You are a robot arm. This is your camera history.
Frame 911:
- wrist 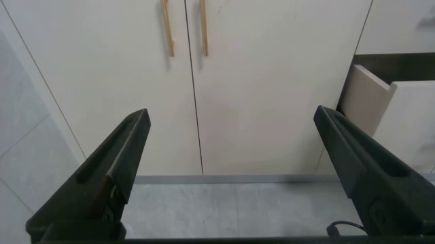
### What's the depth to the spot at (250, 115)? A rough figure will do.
about 66cm

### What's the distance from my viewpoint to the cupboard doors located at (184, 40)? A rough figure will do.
about 53cm

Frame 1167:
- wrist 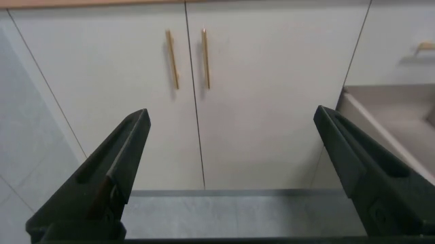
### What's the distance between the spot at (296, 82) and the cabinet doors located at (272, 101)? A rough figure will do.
about 8cm

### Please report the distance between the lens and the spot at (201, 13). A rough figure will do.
about 49cm

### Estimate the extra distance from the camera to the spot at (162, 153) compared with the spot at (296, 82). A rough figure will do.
about 16cm

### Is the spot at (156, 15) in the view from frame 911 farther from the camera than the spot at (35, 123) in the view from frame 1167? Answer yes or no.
no

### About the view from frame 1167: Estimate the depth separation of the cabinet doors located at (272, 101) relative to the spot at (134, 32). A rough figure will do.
about 12cm

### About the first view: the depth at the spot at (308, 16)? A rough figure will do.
about 50cm

